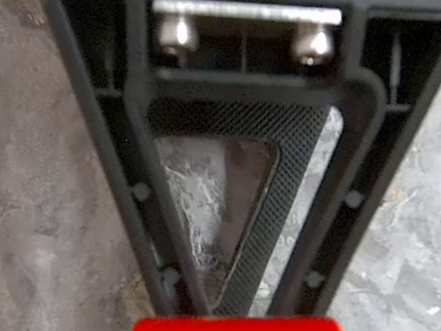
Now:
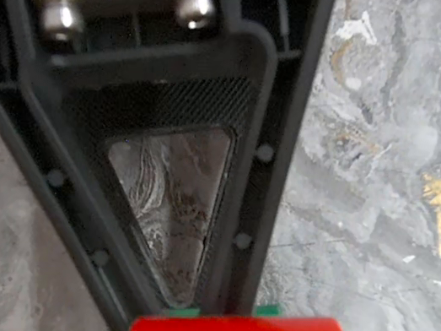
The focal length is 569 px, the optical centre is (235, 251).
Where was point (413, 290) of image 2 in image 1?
out of view
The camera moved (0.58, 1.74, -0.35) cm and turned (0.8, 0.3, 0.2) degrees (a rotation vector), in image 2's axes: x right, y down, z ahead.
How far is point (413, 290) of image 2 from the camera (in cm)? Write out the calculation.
Same point in image 1: out of view, so can't triangulate
Depth by eye: about 17.8 cm
